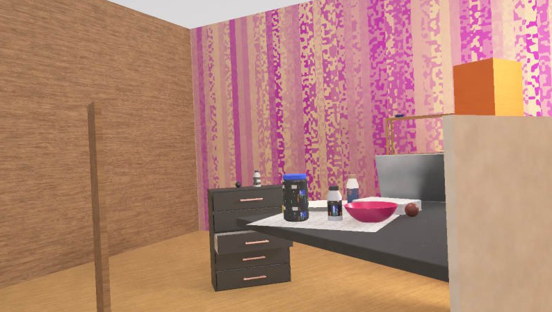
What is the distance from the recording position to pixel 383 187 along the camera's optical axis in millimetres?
1622

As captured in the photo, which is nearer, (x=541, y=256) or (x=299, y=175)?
(x=541, y=256)

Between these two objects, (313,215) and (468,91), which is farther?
(468,91)

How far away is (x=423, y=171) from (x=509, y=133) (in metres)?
0.702

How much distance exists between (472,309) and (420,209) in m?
0.672

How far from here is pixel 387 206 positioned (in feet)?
4.252

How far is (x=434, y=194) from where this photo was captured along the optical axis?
155.1cm

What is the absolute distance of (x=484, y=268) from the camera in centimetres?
77.6

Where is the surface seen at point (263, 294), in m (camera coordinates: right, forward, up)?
(-0.084, 2.776, -0.922)

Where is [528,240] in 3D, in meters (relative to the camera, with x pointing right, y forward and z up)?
(0.529, 0.871, -0.176)

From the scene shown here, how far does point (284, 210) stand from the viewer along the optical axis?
1.312 m

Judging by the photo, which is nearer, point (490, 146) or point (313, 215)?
point (490, 146)

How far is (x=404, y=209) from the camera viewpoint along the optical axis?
1.338 meters

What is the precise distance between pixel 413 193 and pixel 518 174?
739mm

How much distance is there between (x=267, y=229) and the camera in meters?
1.264

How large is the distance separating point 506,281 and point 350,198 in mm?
747

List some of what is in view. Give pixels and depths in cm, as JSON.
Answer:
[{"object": "laptop", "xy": [412, 176], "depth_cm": 155.3}, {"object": "jar", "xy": [295, 197], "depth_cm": 128.8}, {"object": "bowl", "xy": [370, 213], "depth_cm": 118.8}, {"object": "ball", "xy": [411, 210], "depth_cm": 127.5}]

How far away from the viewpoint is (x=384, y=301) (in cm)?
255.6
